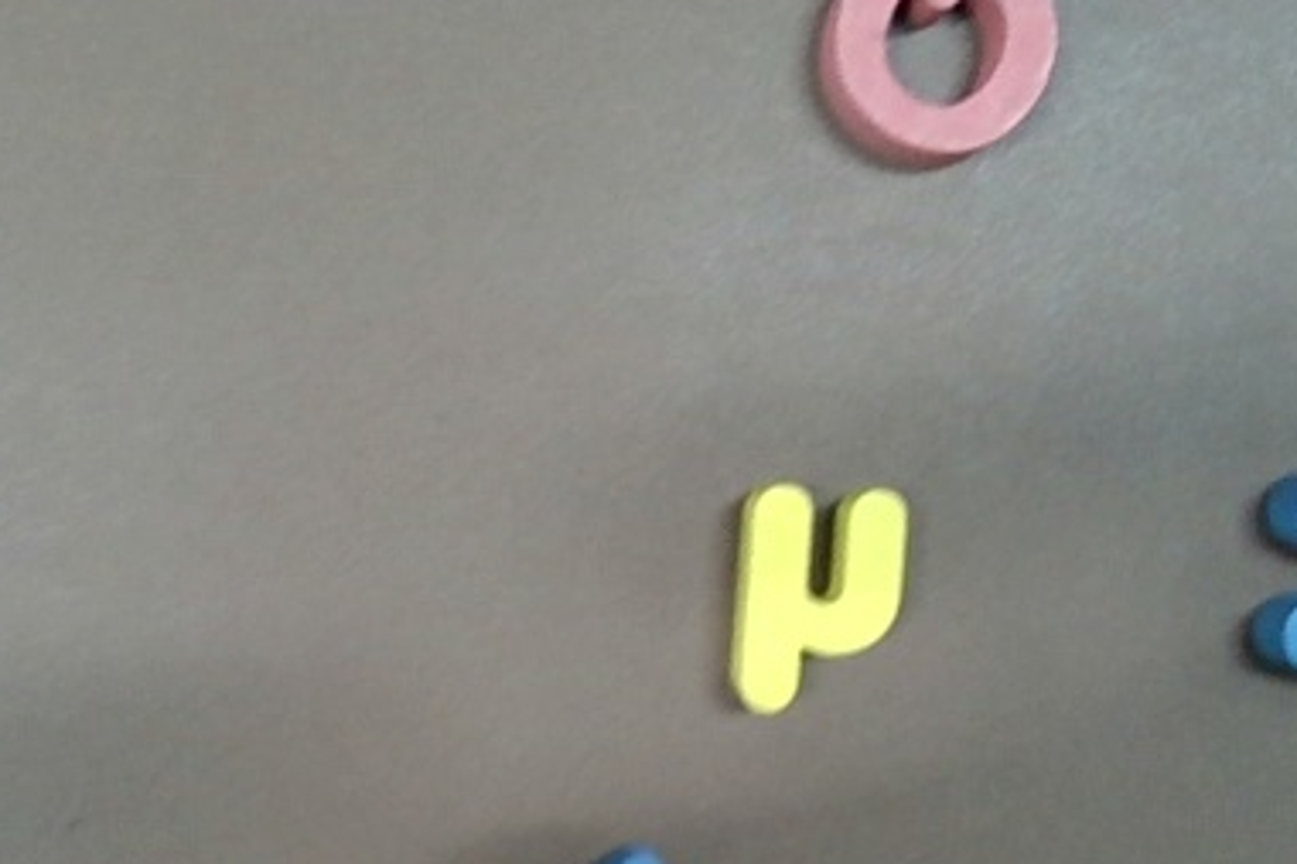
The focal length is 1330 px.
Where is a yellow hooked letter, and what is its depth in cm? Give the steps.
Position in the image: (817, 589)
Edges: (739, 594), (895, 606)
Size in the image = √((895 − 739)² + (606 − 594)²) = 156 px
Real size ≈ 2.4 cm
Distance = focal length × real size / size in the image = 1330 × 2.4 / 156 = 20.5 cm
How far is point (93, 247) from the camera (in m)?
0.196
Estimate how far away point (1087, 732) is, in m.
0.209
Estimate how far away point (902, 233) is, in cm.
20.1
